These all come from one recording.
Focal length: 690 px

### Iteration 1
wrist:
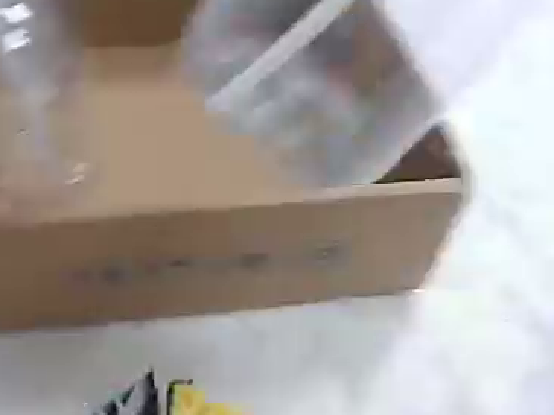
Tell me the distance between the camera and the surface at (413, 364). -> The depth is 22.9 cm.
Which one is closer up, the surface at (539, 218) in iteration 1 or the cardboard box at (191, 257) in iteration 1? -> Going with the cardboard box at (191, 257) in iteration 1.
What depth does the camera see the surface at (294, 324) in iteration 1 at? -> Approximately 23.5 cm.

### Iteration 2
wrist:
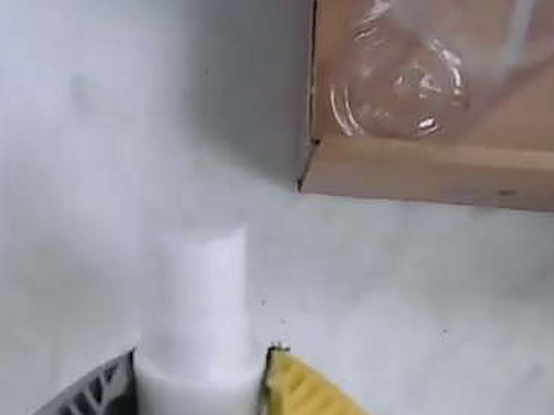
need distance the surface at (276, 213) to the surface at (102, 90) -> That's roughly 6.3 cm.
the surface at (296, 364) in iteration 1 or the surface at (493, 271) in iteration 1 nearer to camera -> The surface at (296, 364) in iteration 1, I think.

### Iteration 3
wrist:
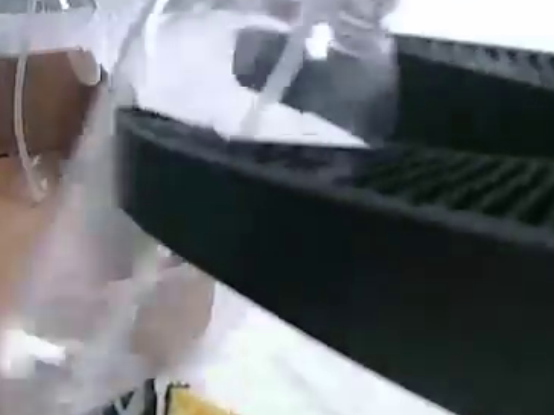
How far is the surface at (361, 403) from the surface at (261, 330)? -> Roughly 4.9 cm.
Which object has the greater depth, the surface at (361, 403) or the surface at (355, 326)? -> The surface at (361, 403), I'd say.
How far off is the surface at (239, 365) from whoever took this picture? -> Around 26.0 cm.

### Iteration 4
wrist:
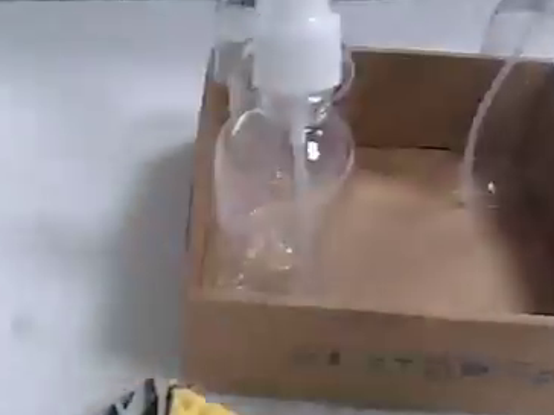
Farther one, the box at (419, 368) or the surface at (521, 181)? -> That's the surface at (521, 181).
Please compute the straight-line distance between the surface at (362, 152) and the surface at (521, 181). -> Roughly 7.3 cm.
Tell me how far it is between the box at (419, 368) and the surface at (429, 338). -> 1.7 cm

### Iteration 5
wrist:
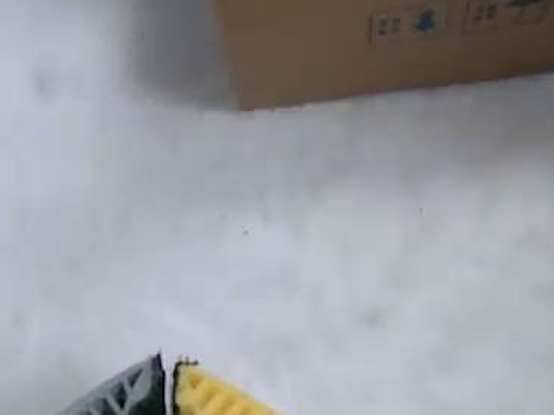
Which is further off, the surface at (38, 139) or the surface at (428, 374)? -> My answer is the surface at (38, 139).
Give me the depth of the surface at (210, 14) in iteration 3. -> About 10.6 cm from the camera.
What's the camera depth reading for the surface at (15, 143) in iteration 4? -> The surface at (15, 143) in iteration 4 sits about 32.9 cm away.
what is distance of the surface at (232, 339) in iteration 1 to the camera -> Around 22.9 cm.
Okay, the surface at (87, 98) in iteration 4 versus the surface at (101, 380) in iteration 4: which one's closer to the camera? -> Pretty sure it's the surface at (101, 380) in iteration 4.
